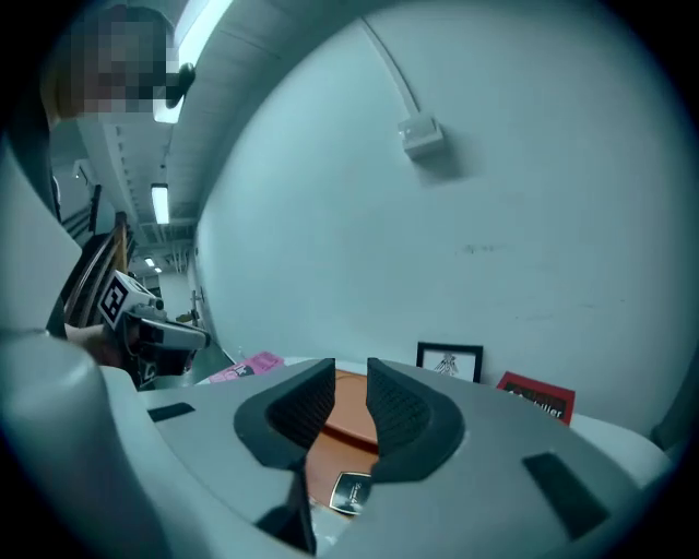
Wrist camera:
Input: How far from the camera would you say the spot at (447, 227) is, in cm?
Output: 31.3 cm.
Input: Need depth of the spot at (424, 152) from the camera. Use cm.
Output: 29.4 cm.
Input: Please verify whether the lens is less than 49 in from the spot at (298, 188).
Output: Yes.
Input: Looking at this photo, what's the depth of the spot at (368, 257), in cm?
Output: 43.6 cm.
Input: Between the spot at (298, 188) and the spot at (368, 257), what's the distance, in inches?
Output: 15.1 in.
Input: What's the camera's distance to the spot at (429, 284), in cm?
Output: 35.6 cm.
